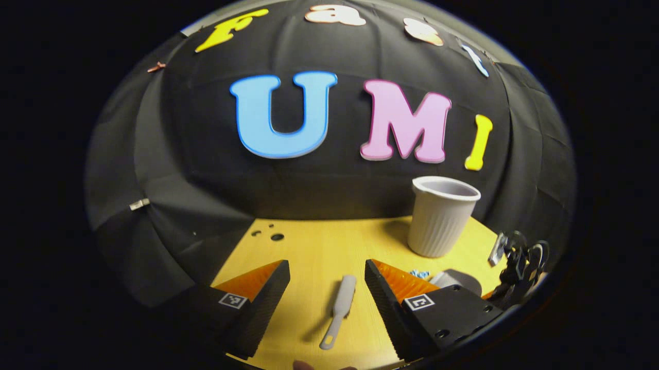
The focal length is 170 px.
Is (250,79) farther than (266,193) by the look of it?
No

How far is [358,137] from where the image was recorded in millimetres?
474

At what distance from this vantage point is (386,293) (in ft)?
0.283

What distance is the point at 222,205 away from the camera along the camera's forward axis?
0.557 metres

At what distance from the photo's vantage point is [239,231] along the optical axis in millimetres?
640

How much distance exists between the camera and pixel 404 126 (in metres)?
0.454

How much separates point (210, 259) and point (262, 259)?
0.226m

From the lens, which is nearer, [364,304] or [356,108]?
[364,304]

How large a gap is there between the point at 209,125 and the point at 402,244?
0.828 meters

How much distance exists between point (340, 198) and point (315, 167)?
16.0cm

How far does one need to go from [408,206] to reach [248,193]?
62.6 centimetres

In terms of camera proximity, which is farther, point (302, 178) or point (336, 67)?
point (302, 178)

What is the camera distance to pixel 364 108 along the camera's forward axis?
0.425 metres

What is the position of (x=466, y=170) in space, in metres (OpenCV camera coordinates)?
(0.593, -0.093, 0.528)

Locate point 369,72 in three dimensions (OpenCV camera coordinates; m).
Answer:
(0.118, -0.395, 0.361)

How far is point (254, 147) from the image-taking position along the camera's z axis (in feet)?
1.470

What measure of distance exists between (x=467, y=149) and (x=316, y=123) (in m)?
0.615

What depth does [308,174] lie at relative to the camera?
1.743 feet

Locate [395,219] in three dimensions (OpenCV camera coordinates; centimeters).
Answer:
(30.3, 15.9, 70.3)

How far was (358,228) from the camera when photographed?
25.77 inches

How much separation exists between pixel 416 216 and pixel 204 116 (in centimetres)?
80.2
